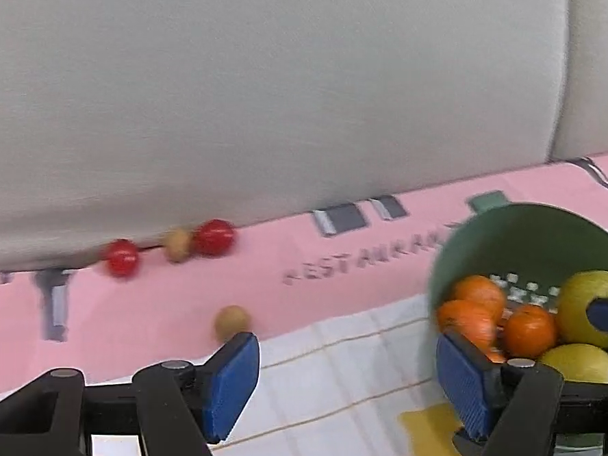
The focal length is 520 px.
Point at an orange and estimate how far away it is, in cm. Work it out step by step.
Position in the image: (479, 289)
Endpoints: (458, 282), (504, 306)
Apparent size = √((504 − 458)² + (306 − 282)²) = 52 px
True size ≈ 4.0 cm
Depth = focal length × true size / apparent size = 520 × 4.0 / 52 = 40.0 cm
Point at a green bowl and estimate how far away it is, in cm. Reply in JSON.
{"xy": [533, 246], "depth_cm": 41.7}
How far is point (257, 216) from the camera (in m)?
0.461
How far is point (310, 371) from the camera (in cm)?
36.0
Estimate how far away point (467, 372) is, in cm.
11.2
